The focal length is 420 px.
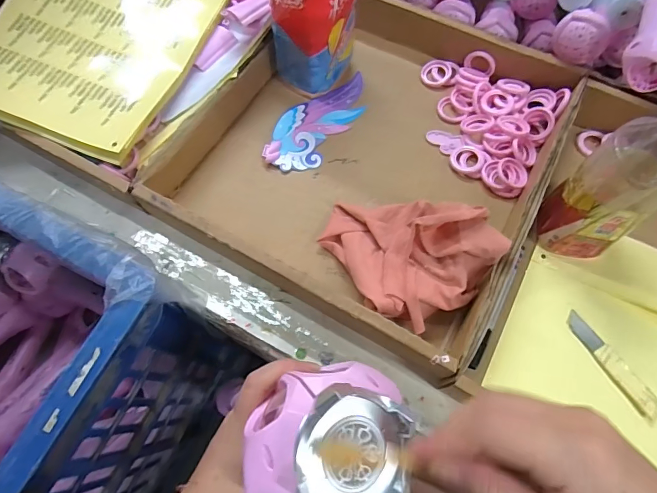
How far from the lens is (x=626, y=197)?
0.340m

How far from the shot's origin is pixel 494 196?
1.546ft

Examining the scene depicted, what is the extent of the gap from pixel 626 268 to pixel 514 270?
115 millimetres

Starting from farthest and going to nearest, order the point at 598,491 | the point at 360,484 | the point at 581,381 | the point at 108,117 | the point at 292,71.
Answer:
the point at 292,71
the point at 108,117
the point at 581,381
the point at 360,484
the point at 598,491

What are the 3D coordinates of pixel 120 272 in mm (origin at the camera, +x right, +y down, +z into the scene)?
(-165, 21, 336)

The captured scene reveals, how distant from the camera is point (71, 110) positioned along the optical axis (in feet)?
1.444

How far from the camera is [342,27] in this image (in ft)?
1.508

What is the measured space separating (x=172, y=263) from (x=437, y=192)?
296 mm

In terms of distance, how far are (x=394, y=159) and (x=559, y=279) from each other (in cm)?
21.6

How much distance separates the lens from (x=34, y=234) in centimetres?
35.1

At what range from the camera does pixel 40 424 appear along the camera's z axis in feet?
0.993

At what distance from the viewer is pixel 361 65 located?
21.27 inches

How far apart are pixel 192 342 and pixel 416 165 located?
33.9 cm

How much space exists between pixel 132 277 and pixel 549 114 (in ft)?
1.508

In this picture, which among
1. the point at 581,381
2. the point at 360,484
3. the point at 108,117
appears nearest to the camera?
the point at 360,484

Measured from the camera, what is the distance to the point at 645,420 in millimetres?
372

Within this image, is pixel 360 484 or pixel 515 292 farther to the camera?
pixel 515 292

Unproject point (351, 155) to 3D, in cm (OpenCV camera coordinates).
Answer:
(2.7, -10.5, 48.8)

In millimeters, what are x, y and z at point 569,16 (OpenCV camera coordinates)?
(257, -245, 451)

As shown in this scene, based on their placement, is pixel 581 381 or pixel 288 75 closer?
pixel 581 381

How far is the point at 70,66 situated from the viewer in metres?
0.458

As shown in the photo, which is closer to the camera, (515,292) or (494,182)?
(515,292)

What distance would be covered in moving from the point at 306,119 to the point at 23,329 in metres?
0.613
